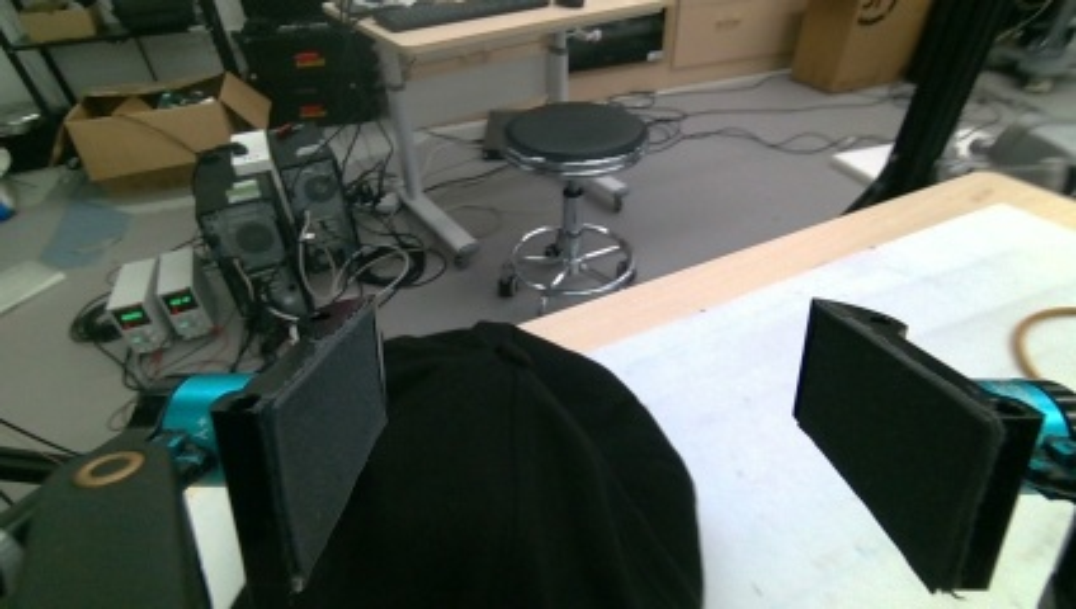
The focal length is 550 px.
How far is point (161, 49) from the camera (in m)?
2.33
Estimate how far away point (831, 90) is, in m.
2.70
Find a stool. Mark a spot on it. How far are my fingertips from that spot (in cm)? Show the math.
Where the fingertips would meet: pixel (585, 340), depth ≈ 11.4 cm
Stool: pixel (572, 140), depth ≈ 111.9 cm
Ahead = object depth − fingertip depth = 111.9 − 11.4 = 100.5 cm
Right of the fingertips ≈ 5.9 cm
Down from the fingertips ≈ -34.0 cm
Straight-line distance = √(ahead² + right² + down²) = √(100.5² + 5.9² + (-34.0)²) = 106.3 cm
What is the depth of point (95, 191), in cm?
207.1
